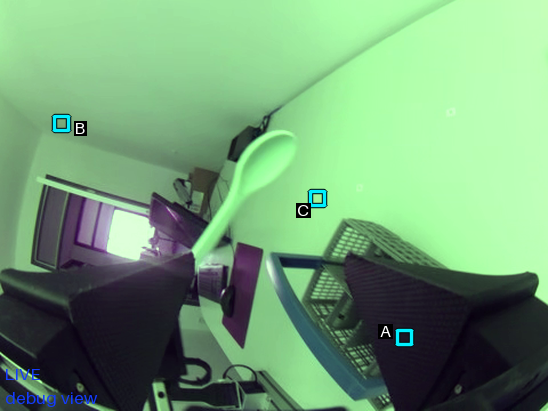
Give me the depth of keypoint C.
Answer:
61.7 cm
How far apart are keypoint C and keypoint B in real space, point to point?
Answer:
223.7 cm
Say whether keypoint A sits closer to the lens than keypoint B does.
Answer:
yep
